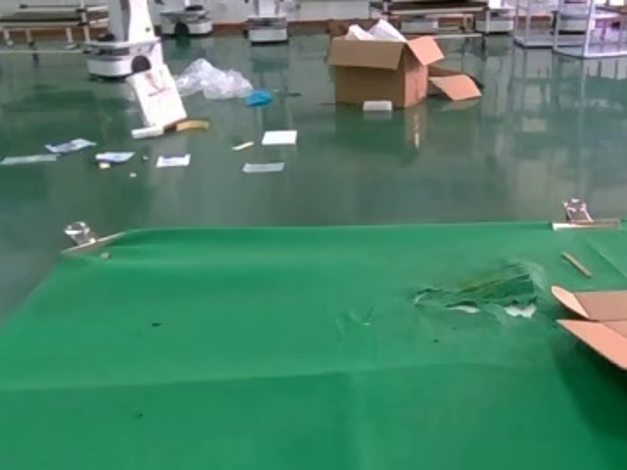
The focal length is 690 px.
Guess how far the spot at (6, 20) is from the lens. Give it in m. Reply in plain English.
In camera coordinates, the spot at (6, 20) has a depth of 5.59 m.
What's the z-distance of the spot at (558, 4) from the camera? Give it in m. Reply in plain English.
Looking through the camera, the spot at (558, 4) is about 5.13 m away.
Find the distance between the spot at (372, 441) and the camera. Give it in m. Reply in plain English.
The distance between the lens and the spot at (372, 441) is 0.45 m.
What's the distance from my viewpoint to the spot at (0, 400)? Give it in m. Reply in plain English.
The spot at (0, 400) is at a depth of 0.52 m.
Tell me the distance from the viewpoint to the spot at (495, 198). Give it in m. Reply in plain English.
In camera coordinates, the spot at (495, 198) has a depth of 2.81 m.
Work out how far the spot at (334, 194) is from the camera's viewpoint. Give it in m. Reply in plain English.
The spot at (334, 194) appears at a camera distance of 2.94 m.
